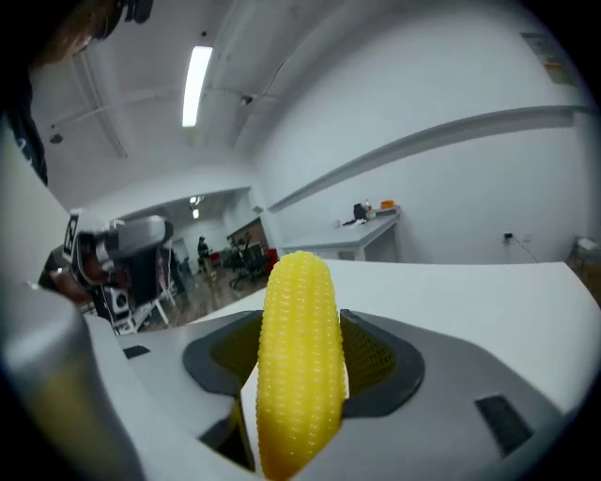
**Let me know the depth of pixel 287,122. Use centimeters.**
Around 200.3 cm.

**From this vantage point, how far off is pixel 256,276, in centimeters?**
Around 331.0 cm.

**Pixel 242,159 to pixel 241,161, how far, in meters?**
Around 0.059 m.

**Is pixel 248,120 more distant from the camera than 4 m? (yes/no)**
No.

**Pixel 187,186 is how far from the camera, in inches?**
Around 91.4 in.

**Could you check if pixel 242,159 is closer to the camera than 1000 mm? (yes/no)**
No.

